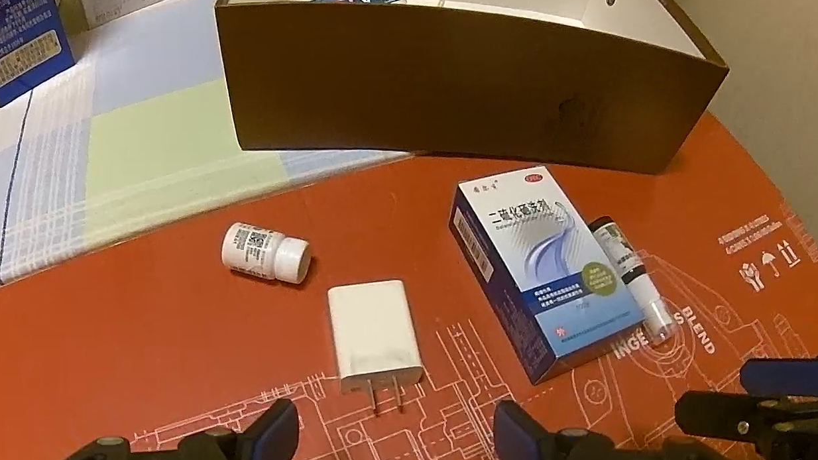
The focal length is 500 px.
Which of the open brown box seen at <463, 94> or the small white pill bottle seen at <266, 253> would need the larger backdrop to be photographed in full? The open brown box
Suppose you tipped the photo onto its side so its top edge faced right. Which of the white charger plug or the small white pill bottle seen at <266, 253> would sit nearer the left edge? The white charger plug
